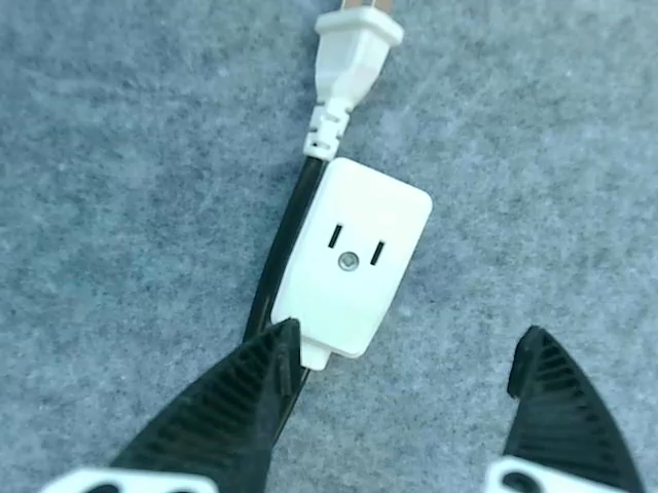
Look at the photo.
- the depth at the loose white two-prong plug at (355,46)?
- About 4.8 inches.
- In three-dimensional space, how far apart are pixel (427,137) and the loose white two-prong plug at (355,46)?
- About 1.3 inches.
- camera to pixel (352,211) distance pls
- About 4.7 inches.
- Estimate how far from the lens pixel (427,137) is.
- About 5.4 inches.
